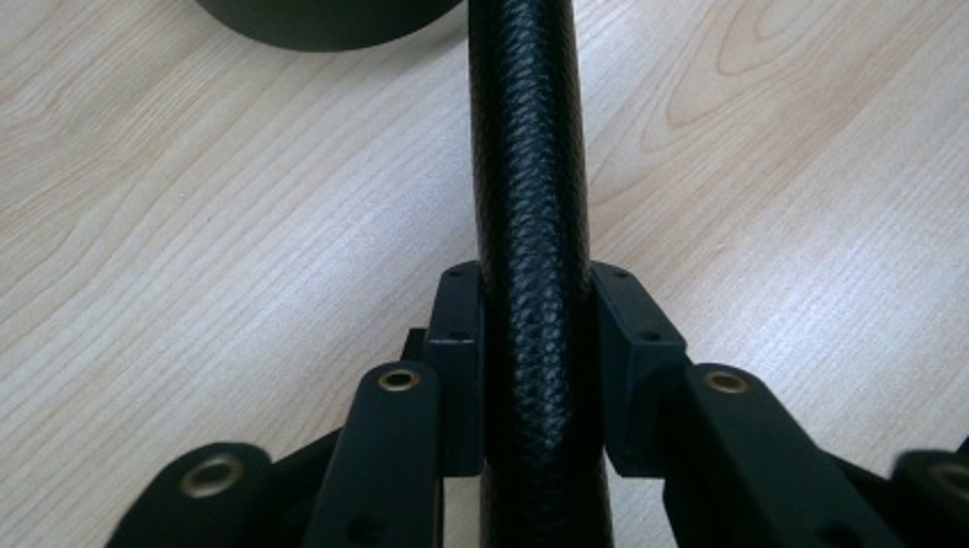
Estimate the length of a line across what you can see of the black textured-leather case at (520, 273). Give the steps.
Physical span ≈ 2.0 cm
Edges: (482, 275), (585, 272)
Span in the image = √((585 − 482)² + (275 − 272)²) = 103 px
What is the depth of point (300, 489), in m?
0.064
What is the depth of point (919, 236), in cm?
17.2
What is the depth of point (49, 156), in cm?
18.9
